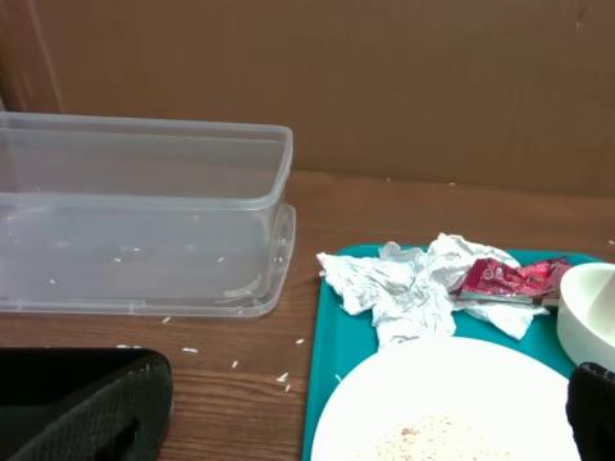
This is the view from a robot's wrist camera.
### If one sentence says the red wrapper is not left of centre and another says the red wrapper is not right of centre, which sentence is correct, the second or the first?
The first

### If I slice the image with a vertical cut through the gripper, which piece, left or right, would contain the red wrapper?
Right

